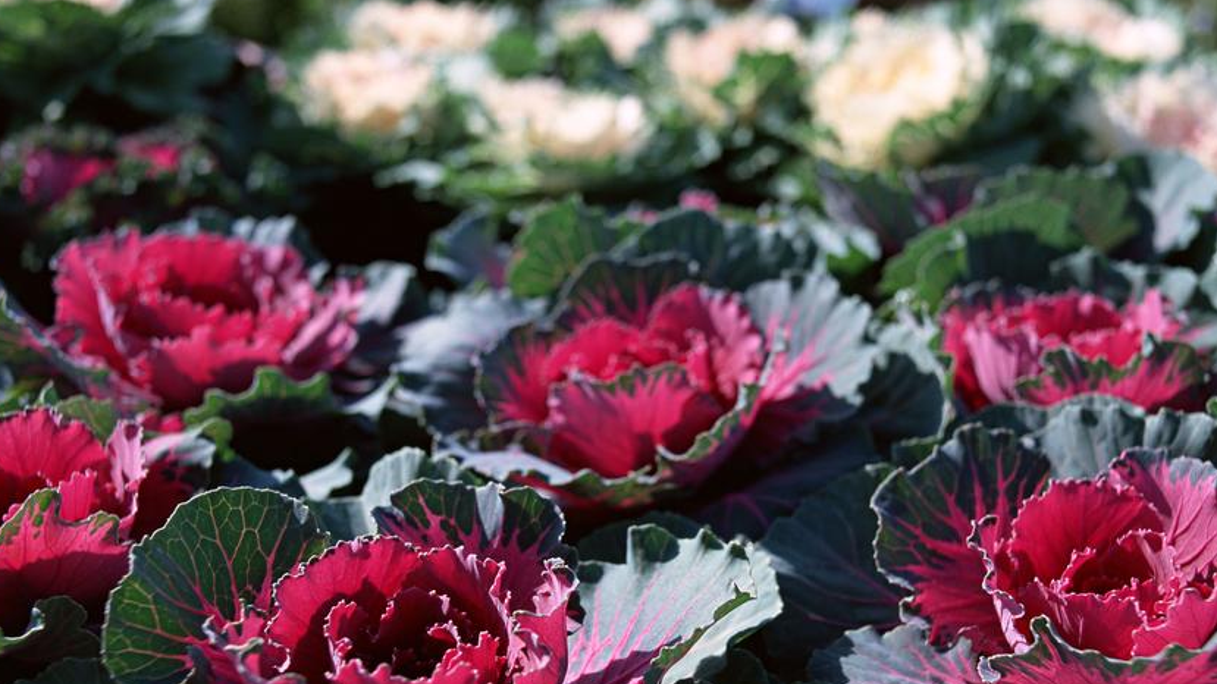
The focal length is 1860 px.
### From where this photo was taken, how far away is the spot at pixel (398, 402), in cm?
98.4

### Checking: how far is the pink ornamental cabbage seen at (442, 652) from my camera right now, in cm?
71.4

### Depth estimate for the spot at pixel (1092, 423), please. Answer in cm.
82.6

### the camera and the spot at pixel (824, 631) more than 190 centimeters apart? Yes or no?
no

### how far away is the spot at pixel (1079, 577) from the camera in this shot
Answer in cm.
75.6

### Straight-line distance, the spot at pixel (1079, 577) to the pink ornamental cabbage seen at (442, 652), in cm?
26.0

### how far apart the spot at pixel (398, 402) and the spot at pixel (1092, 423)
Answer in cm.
36.6

